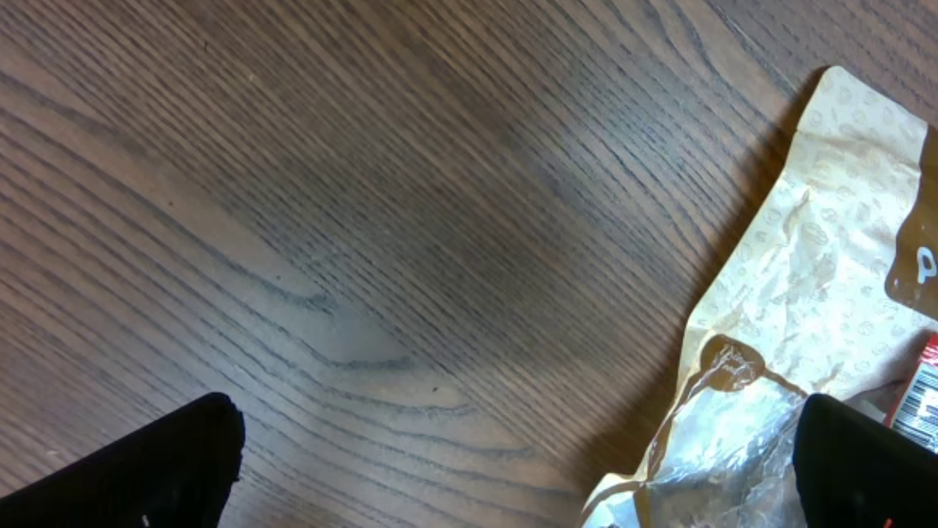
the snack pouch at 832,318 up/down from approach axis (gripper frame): down by 3 cm
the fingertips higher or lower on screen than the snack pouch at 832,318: lower
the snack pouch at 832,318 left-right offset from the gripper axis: right by 11 cm
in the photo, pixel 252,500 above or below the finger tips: below
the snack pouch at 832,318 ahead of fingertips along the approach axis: 8 cm
